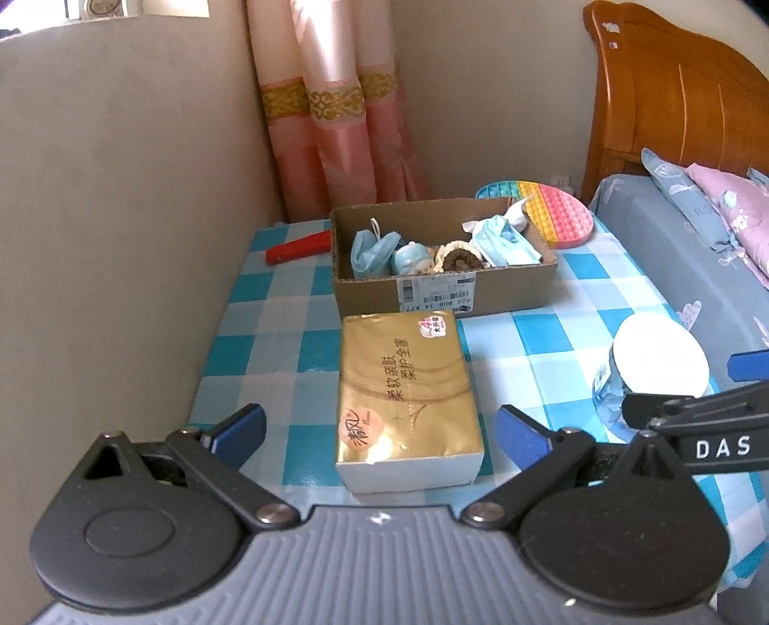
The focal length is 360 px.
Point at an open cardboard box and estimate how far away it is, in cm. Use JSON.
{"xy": [505, 293], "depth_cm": 34.8}
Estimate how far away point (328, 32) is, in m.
0.38
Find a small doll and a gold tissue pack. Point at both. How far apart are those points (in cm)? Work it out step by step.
Small doll: pixel (411, 255), depth ≈ 37.3 cm
Gold tissue pack: pixel (409, 385), depth ≈ 24.5 cm
Difference in the image plane ≈ 11.5 cm
Depth difference = 37.3 - 24.5 = 12.8 cm
Total distance = sqrt(difference in the image plane^2 + depth difference^2) = sqrt(11.5^2 + 12.8^2) = 17.2 cm
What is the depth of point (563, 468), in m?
0.07
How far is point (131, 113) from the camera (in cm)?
21.4
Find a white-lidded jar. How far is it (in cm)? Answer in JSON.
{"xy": [659, 356], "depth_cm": 22.4}
